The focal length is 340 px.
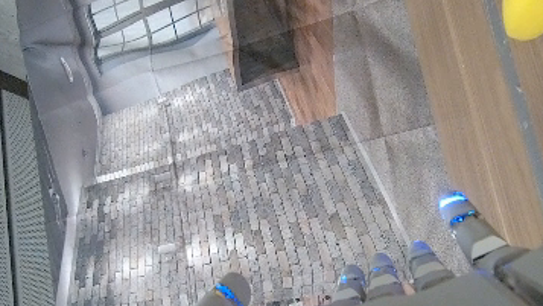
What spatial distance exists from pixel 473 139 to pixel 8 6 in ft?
5.097

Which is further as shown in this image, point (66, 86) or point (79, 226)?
point (66, 86)

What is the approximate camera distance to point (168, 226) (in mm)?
665

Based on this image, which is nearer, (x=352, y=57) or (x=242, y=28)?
(x=352, y=57)

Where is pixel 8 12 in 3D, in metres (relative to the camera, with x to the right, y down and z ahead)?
(-0.930, -0.441, 1.348)

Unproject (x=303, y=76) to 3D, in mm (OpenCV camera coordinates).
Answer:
(58, -119, 620)

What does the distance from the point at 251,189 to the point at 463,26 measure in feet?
1.318

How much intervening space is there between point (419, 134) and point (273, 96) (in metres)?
0.259

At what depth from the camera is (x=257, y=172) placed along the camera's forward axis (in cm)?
62.2

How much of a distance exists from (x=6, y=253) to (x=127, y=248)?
1.004 meters

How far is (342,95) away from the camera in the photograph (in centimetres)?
59.1

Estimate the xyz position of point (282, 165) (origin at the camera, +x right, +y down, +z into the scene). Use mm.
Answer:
(20, 23, 608)

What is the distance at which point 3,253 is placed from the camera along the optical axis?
1.332m

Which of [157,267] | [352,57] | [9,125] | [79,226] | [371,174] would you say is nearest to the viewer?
[371,174]

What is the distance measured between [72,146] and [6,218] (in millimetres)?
908

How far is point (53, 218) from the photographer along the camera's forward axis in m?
0.759

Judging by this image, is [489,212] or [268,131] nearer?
[489,212]

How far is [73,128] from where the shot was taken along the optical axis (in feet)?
2.568

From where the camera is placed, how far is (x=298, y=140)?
1.984ft

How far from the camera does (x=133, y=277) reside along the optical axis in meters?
0.670

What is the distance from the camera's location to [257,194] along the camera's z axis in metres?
0.615

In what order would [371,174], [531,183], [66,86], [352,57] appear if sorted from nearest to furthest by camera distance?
[531,183] → [371,174] → [352,57] → [66,86]

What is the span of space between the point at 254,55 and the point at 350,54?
175 mm
